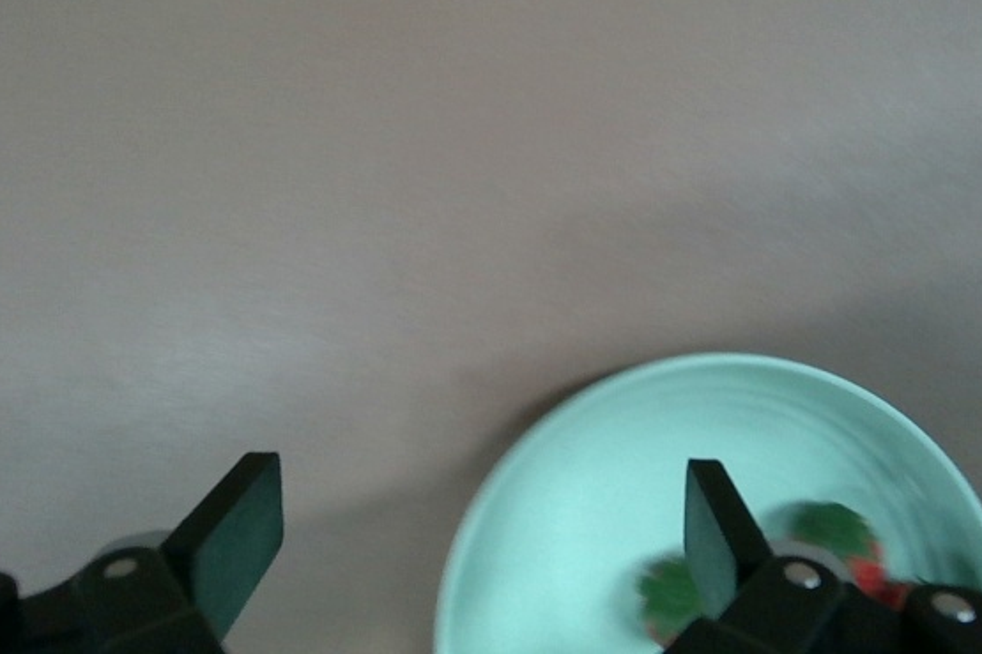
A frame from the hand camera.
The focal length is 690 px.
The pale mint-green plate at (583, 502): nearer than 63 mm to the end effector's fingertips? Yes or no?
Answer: no
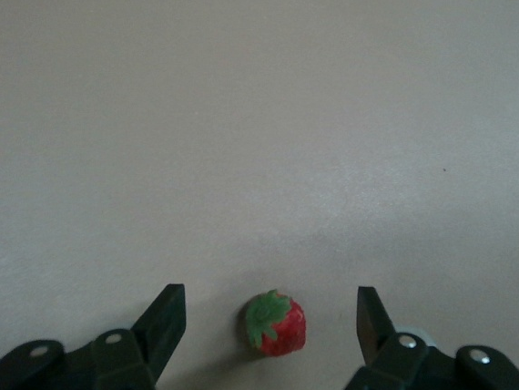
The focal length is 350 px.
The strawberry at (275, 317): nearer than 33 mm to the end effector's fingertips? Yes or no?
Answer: yes
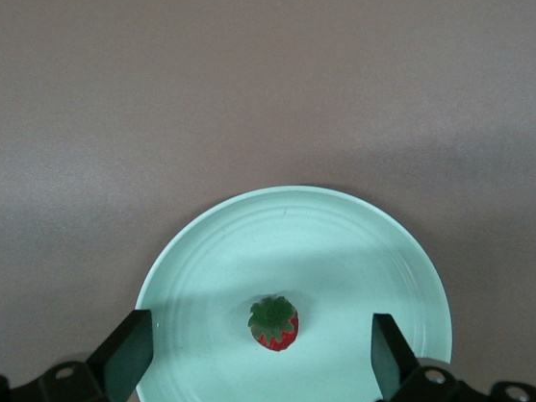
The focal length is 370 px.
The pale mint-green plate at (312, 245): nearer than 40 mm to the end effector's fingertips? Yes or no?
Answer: no
